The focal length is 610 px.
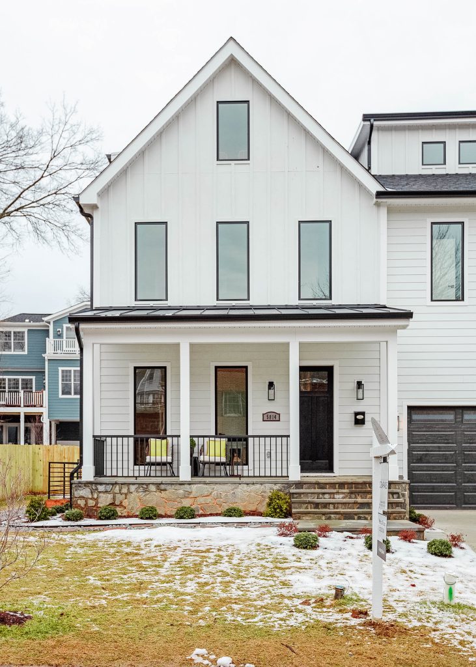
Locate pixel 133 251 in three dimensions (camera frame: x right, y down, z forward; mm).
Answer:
(-2246, -1751, 13086)

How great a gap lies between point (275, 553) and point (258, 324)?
168 inches

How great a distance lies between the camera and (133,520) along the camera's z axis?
10984mm

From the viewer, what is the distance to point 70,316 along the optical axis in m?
11.2

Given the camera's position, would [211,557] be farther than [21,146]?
No

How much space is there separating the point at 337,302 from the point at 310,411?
238cm

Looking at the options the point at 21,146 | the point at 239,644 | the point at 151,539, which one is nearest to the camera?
the point at 239,644

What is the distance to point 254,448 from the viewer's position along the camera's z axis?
12.8m

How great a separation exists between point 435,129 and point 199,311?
26.1ft

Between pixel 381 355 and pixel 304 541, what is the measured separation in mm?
5038

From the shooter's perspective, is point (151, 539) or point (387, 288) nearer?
point (151, 539)

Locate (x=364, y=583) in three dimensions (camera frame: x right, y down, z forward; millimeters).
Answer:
(1550, 3057, 7457)

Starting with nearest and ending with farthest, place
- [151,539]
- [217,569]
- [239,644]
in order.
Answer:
[239,644] < [217,569] < [151,539]

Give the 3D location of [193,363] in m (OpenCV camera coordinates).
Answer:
(-0.96, 0.63, 12.99)

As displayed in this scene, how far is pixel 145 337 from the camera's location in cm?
1170

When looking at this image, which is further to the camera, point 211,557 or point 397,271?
point 397,271

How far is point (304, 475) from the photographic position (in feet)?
40.3

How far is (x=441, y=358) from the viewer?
12.8m

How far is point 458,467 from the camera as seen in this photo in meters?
12.8

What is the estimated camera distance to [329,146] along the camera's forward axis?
41.7 ft

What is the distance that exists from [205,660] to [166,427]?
7768mm

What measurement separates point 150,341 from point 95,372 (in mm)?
1908

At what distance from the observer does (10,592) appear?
706 cm
